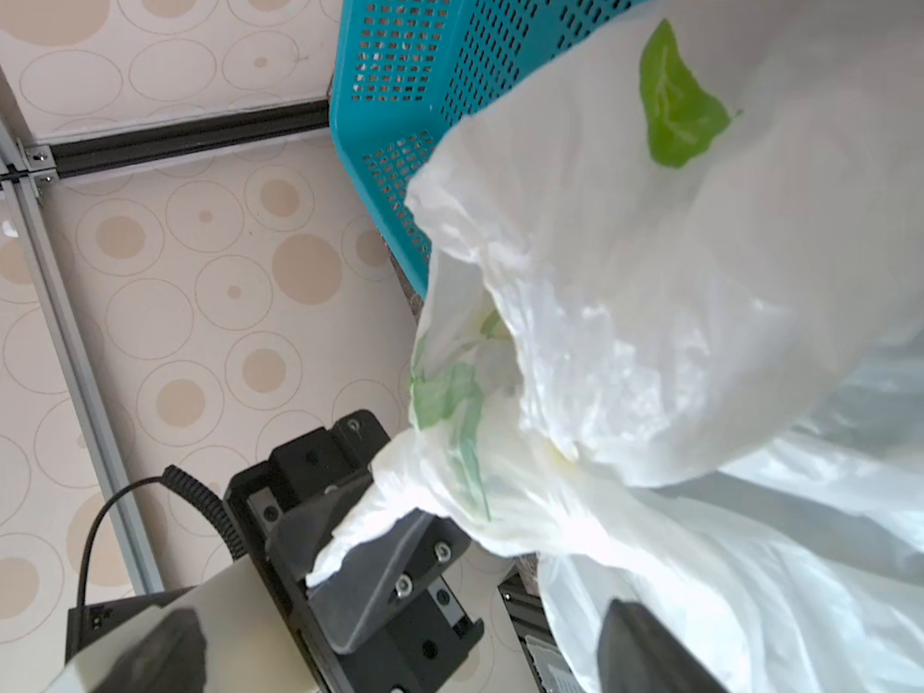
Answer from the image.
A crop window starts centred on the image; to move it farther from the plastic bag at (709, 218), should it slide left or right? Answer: left
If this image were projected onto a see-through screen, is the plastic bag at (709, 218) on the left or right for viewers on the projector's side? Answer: right
